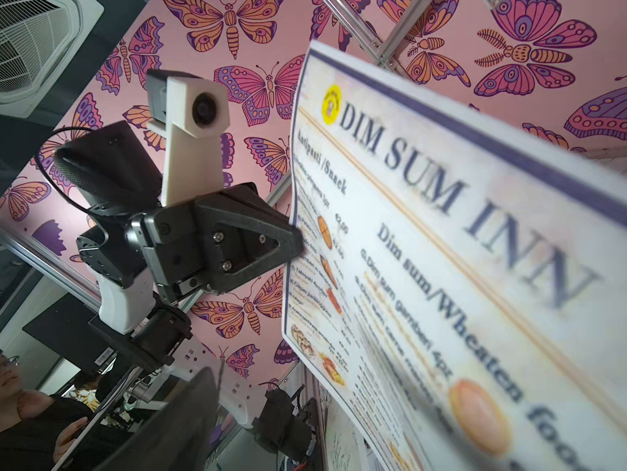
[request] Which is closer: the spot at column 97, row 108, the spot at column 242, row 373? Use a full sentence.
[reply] Measured from the camera, the closer of the spot at column 97, row 108 and the spot at column 242, row 373 is the spot at column 97, row 108.
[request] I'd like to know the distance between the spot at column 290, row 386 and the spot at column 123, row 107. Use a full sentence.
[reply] The actual distance between the spot at column 290, row 386 and the spot at column 123, row 107 is close to 0.872 metres.
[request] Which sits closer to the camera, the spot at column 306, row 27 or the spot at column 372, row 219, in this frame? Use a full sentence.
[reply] In the depth comparison of the spot at column 306, row 27 and the spot at column 372, row 219, the closer one is the spot at column 372, row 219.
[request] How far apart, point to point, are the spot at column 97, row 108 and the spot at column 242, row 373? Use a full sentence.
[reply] The real-world distance between the spot at column 97, row 108 and the spot at column 242, row 373 is approximately 0.829 metres.
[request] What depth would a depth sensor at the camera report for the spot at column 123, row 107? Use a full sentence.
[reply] The camera is separated from the spot at column 123, row 107 by 0.728 metres.
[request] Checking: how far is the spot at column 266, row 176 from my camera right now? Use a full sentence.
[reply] The depth of the spot at column 266, row 176 is 0.769 metres.
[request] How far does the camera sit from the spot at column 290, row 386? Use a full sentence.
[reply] Along the camera's viewing axis, the spot at column 290, row 386 is 0.804 metres out.
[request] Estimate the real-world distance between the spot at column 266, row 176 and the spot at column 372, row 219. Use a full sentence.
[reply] A string stretched from the spot at column 266, row 176 to the spot at column 372, row 219 would measure 0.721 metres.
